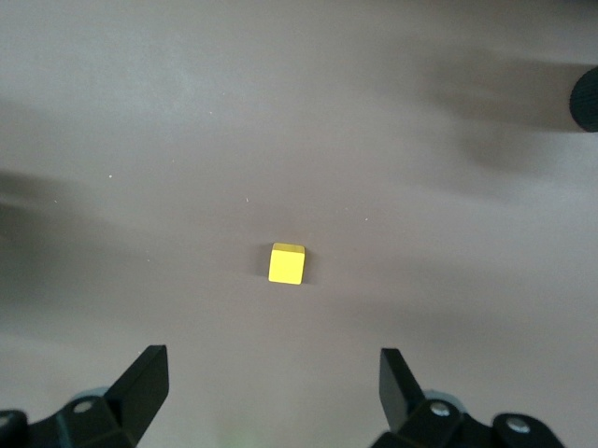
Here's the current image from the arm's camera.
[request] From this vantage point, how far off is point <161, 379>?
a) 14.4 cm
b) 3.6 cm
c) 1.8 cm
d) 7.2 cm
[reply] a
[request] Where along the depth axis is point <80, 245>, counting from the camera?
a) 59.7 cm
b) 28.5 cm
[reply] a
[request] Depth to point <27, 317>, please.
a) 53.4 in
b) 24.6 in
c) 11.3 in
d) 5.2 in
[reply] b
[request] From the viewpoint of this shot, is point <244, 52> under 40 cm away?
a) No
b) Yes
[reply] a
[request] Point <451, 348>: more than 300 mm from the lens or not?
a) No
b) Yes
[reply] b
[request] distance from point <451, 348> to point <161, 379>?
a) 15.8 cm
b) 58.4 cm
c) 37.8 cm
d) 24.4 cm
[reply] b
